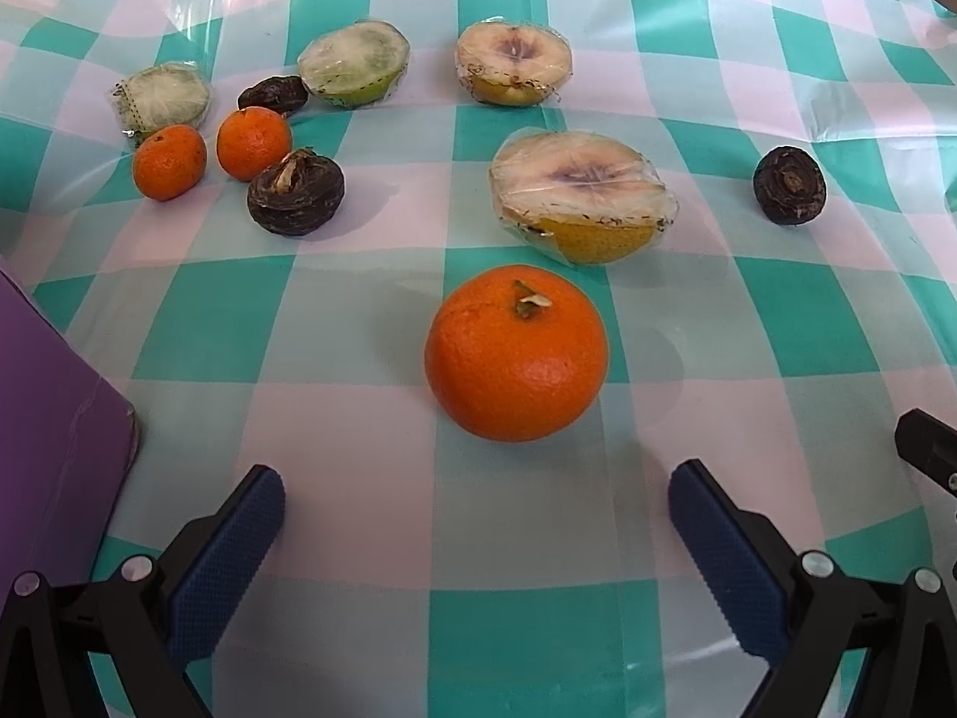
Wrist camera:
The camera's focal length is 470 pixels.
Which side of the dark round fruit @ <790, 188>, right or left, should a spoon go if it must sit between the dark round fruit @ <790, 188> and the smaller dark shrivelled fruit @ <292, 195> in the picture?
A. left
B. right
A.
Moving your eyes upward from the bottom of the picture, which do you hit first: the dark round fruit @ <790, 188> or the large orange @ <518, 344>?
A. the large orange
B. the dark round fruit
A.
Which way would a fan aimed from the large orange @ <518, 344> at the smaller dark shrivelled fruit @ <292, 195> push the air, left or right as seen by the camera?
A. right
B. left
B.
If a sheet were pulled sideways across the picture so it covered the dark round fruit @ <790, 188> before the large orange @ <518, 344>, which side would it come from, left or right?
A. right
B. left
A.
